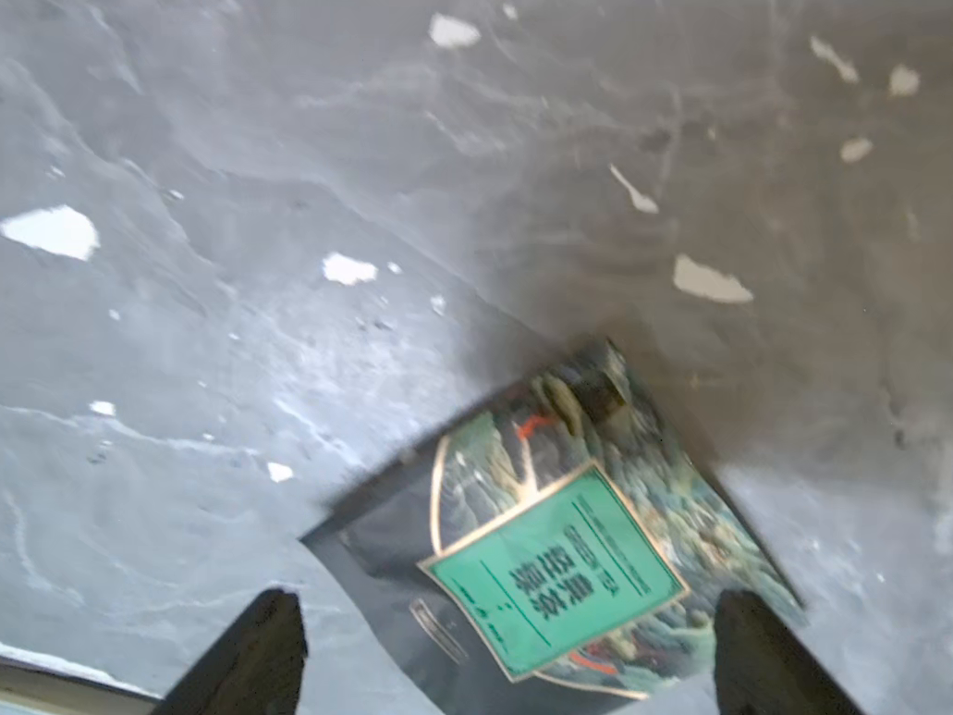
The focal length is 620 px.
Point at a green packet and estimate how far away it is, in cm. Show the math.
Pixel: (536, 556)
Opposite edges: (448, 429), (644, 697)
Size in pixels = √((644 - 448)² + (697 - 429)²) = 332 px
Actual size ≈ 7.9 cm
Depth = focal length × actual size / size in pixels = 620 × 7.9 / 332 = 14.8 cm
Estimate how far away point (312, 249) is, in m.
0.145
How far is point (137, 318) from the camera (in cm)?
15.7
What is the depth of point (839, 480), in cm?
13.5
